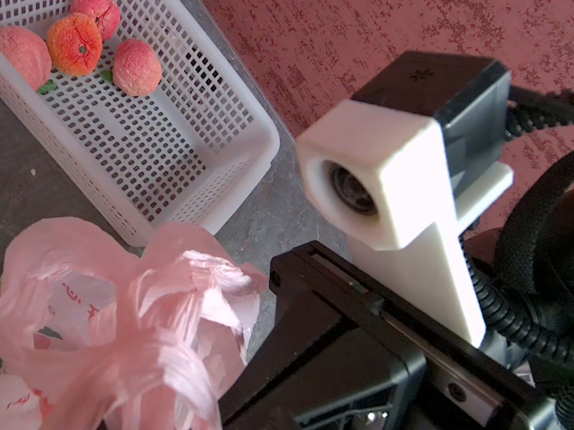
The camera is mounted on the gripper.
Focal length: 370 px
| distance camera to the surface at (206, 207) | 41.6 centimeters |
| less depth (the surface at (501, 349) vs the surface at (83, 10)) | the surface at (501, 349) |
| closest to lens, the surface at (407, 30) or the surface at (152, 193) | the surface at (152, 193) |
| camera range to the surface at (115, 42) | 48.3 centimeters |
